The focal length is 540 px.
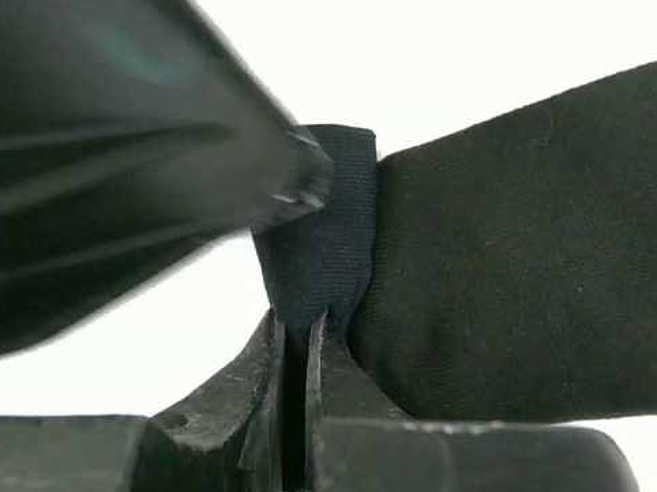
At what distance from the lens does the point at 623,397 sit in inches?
5.38

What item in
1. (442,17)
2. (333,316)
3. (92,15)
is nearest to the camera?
(92,15)

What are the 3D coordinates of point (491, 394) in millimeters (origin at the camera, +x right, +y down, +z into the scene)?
(44, 40, 143)

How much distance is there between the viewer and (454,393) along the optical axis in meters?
0.145

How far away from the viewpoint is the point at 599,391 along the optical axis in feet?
0.451

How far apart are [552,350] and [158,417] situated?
105 millimetres

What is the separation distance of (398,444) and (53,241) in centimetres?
7.1

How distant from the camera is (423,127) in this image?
15.6 centimetres

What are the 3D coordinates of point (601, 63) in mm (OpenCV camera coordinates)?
(74, -50, 146)

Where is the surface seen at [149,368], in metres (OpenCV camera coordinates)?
(-0.059, 0.040, 0.174)

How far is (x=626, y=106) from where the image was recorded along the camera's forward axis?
13.9 cm

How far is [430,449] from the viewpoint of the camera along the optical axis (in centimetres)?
3.2

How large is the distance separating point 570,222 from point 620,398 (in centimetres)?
4.7

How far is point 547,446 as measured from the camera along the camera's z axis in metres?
0.033

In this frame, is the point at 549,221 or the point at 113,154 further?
the point at 549,221

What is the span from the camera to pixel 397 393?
0.146 meters

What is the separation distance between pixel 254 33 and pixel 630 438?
0.160m

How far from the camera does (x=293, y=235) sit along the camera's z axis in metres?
0.138

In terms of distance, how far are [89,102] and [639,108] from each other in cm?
13.0

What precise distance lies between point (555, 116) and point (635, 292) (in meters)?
0.050

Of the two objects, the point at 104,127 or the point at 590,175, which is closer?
the point at 104,127

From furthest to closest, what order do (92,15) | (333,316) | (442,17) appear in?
(442,17), (333,316), (92,15)

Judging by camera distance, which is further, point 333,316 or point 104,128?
point 333,316
